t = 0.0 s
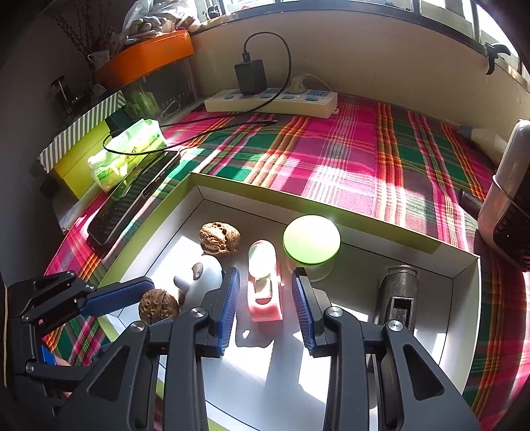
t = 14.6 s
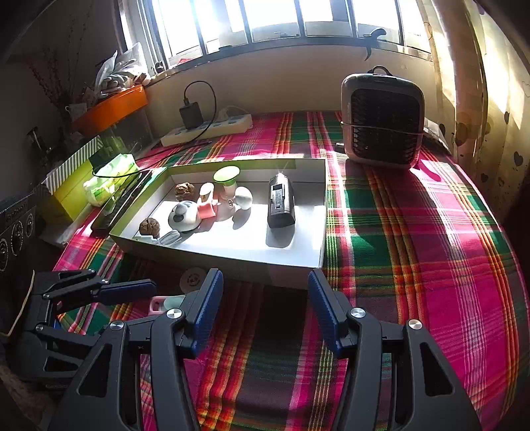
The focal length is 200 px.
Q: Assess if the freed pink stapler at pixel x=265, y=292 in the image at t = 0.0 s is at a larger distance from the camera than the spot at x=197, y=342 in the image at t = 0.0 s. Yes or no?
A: Yes.
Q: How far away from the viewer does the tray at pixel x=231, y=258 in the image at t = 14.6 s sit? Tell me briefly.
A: About 6 inches.
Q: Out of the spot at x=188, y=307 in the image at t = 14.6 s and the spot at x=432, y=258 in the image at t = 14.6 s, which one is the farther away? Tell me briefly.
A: The spot at x=432, y=258 in the image at t = 14.6 s sits farther back.
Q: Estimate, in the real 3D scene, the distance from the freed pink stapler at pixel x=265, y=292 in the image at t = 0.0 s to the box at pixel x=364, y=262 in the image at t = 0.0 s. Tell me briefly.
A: Around 3 inches, point to point.
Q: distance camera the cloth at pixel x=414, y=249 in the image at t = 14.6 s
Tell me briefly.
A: It's 6 inches away.
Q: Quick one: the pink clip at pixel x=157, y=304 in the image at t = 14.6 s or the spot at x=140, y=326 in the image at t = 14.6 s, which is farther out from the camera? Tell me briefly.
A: Farther: the pink clip at pixel x=157, y=304 in the image at t = 14.6 s
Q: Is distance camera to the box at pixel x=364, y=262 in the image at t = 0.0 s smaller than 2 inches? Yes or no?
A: No.
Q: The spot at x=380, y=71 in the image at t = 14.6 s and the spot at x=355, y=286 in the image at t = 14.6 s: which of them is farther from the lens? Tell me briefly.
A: The spot at x=380, y=71 in the image at t = 14.6 s, by depth.
